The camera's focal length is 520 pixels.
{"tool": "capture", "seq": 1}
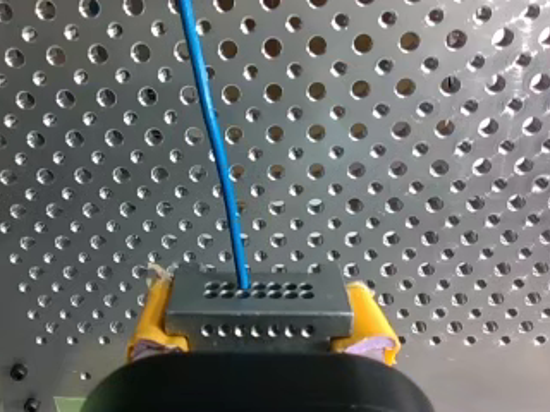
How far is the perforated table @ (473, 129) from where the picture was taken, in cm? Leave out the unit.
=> 24.0
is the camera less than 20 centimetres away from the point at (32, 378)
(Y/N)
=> N.
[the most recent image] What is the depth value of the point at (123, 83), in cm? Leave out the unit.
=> 23.6
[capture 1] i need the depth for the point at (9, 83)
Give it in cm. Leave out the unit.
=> 23.8
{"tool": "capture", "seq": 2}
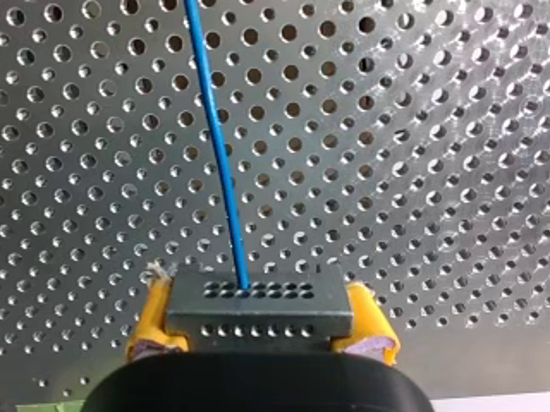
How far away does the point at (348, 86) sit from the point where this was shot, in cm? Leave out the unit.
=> 28.0
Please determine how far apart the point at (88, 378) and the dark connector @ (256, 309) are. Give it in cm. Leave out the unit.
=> 27.4
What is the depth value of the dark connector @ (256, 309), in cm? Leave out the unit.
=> 12.0
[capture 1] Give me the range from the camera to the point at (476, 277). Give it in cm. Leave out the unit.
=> 27.5
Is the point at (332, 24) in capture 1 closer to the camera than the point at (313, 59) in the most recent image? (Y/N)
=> Y.
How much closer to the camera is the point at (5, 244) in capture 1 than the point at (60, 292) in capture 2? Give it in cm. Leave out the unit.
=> 4.4
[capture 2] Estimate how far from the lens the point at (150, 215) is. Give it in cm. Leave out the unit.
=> 30.2
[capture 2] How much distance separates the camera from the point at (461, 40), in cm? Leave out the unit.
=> 27.0
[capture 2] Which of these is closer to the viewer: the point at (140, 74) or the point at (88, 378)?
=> point at (140, 74)
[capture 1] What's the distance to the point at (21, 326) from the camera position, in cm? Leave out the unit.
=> 30.2
